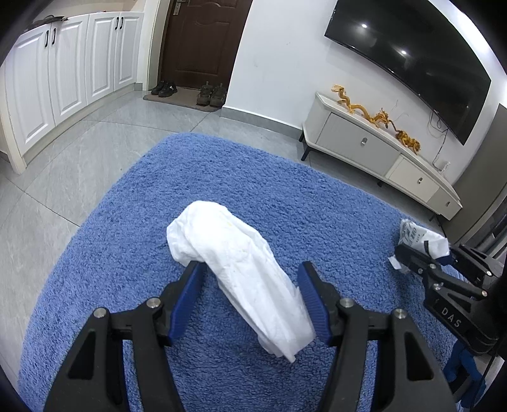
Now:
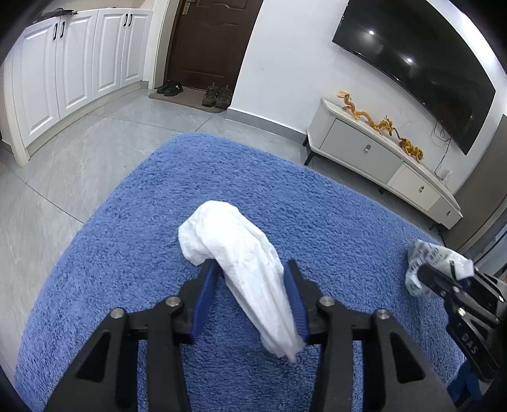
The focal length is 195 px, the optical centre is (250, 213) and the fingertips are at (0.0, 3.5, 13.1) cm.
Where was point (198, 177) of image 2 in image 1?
[188, 177]
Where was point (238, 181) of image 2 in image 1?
[228, 179]
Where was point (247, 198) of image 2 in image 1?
[237, 196]
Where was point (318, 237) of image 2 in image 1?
[312, 233]
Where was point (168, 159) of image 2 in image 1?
[158, 161]
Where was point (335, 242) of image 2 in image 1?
[329, 238]
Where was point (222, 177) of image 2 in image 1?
[213, 176]
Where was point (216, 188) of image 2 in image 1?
[206, 187]
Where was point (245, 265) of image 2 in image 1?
[237, 266]
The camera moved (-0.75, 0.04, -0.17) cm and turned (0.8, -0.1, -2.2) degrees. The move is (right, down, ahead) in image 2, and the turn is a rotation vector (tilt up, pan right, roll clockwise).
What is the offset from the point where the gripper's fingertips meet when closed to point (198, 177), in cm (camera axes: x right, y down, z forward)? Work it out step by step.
In image 1: (188, 177)
Lens distortion: small
Corrected for the turn = (188, 177) rotated by (-0.8, 0.1, 2.2) degrees = (190, 177)
Disparity in x = 190 - 198 = -8 px, too small to triangulate
Depth: about 17.7 cm
Right of the camera: about -4.8 cm
Down from the camera: about -3.4 cm
Offset = (right, down, depth) - fingertips = (-4.8, -3.4, 17.7) - (0.0, 3.5, 13.1) = (-4.8, -6.9, 4.6) cm
Between the fingers? no
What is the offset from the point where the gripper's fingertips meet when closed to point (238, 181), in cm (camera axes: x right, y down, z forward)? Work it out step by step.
In image 1: (228, 179)
Lens distortion: small
Corrected for the turn = (228, 179) rotated by (-0.8, 0.1, 2.2) degrees = (230, 181)
Disparity in x = 230 - 238 = -8 px, too small to triangulate
Depth: about 18.8 cm
Right of the camera = (x - centre x) * depth / focal length = (238 - 250) * 18.8 / 195 = -1.2 cm
Down from the camera = (y - centre y) * depth / focal length = (181 - 213) * 18.8 / 195 = -3.1 cm
Offset = (right, down, depth) - fingertips = (-1.2, -3.1, 18.8) - (0.0, 3.5, 13.1) = (-1.2, -6.6, 5.7) cm
Between the fingers? no
